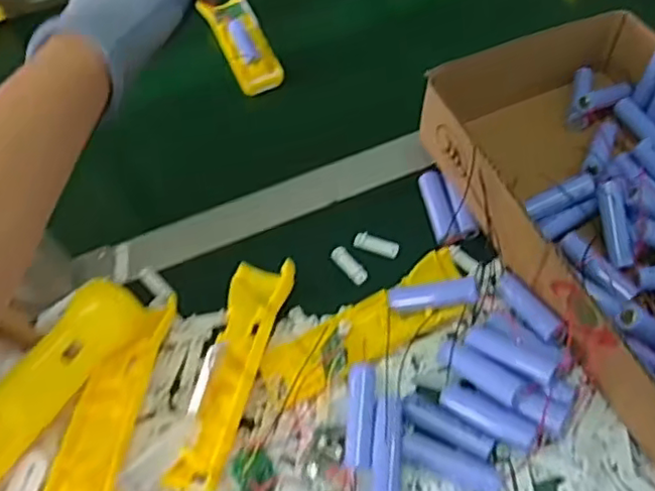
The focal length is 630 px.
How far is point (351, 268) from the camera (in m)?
0.512
